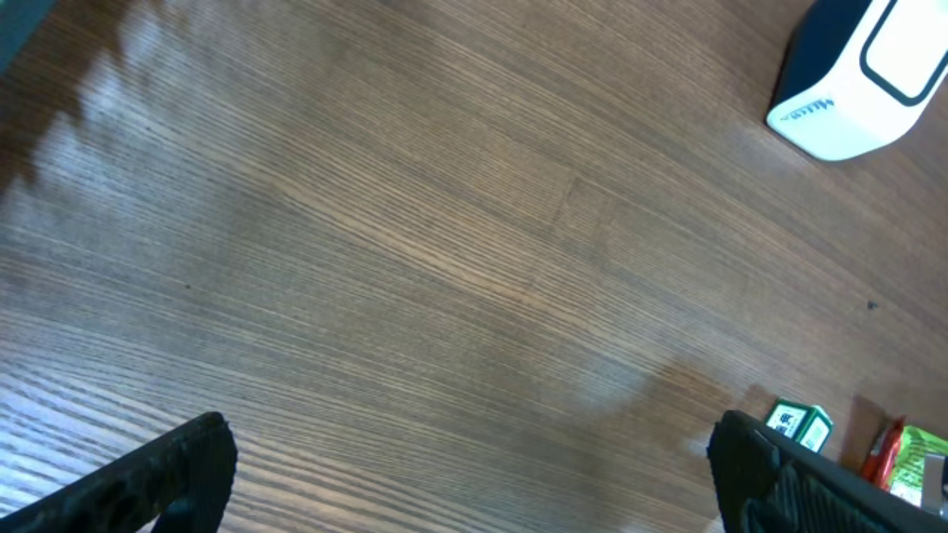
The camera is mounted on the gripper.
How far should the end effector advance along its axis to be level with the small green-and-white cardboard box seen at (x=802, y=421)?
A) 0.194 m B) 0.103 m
A

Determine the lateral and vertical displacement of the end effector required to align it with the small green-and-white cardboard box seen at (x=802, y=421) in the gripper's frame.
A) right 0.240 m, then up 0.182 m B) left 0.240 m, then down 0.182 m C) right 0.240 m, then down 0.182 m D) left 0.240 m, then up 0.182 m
C

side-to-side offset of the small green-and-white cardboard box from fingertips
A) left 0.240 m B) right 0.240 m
B

